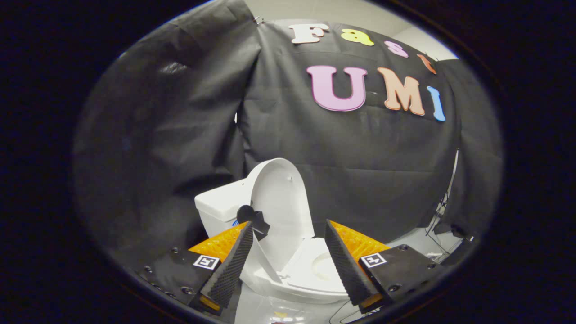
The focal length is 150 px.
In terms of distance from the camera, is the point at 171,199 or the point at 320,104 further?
the point at 320,104

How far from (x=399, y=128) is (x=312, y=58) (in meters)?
0.644

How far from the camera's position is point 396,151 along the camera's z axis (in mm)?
639

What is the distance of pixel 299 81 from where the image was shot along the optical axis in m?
0.642

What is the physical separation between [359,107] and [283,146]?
45.1 cm

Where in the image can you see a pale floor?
[419, 239]

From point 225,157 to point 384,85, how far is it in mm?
894

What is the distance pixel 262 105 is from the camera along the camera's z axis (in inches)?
27.15

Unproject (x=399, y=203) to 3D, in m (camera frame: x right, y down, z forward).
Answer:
(0.653, 0.244, 0.692)

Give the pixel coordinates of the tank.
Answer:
(220,209)

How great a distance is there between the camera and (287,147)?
73.2cm

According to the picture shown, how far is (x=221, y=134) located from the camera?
53.1 cm

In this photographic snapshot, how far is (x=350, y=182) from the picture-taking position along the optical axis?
71.7 centimetres

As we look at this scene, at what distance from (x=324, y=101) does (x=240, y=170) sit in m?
0.562

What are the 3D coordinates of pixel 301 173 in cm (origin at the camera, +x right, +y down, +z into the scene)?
(5.1, 3.0, 75.0)

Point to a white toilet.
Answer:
(270, 234)

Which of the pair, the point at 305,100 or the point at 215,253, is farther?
the point at 305,100

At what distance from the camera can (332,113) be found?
65.4cm

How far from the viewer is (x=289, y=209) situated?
1.668 ft
